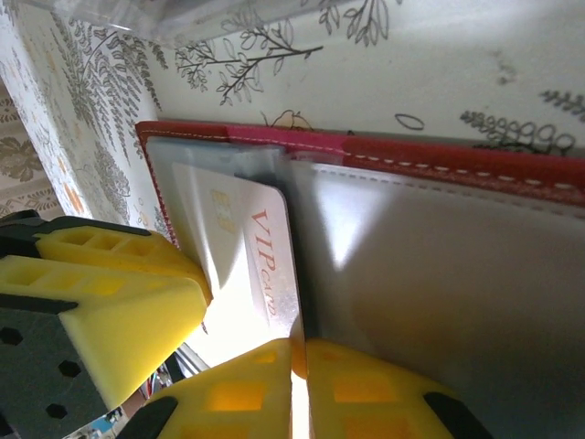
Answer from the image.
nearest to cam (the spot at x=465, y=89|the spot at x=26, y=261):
the spot at x=465, y=89
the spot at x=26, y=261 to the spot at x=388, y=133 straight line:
5 inches
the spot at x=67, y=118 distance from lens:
10 inches
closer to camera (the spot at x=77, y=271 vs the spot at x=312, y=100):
the spot at x=312, y=100
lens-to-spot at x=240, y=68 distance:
3 inches
